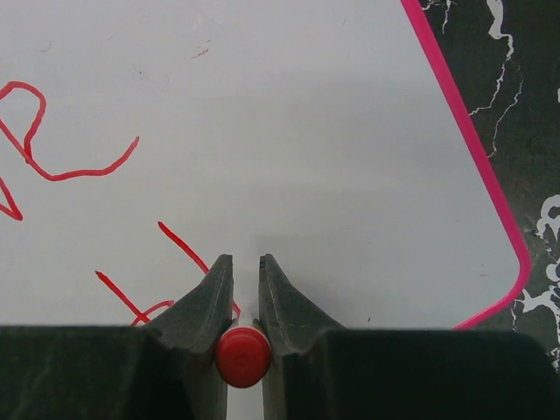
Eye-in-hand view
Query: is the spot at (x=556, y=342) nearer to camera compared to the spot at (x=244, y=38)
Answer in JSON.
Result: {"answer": false}
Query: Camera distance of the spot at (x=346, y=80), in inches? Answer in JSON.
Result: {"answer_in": 5.8}
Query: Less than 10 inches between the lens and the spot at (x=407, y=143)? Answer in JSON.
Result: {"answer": true}
